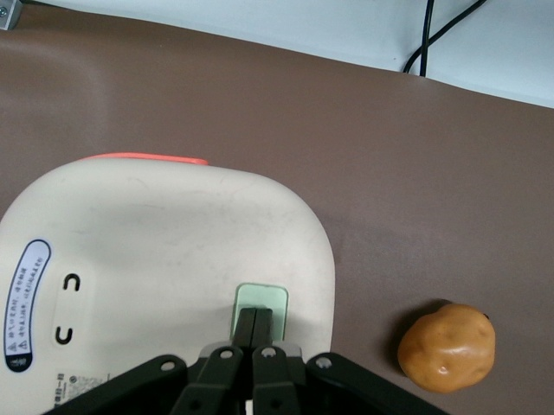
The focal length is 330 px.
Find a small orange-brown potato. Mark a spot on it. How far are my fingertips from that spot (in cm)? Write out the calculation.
Where the fingertips would meet: at (259, 322), depth ≈ 15.5 cm
Small orange-brown potato: at (447, 346), depth ≈ 29.0 cm
Forward = object depth - fingertip depth = 29.0 - 15.5 = 13.5 cm
Right of the fingertips ≈ 15.6 cm
Down from the fingertips ≈ 6.8 cm
Straight-line distance = √(forward² + right² + down²) = √(13.5² + 15.6² + 6.8²) = 21.7 cm
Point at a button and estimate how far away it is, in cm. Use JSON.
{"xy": [264, 294], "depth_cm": 16.4}
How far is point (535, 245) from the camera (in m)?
0.350
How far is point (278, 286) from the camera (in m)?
0.165
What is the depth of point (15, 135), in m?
0.364
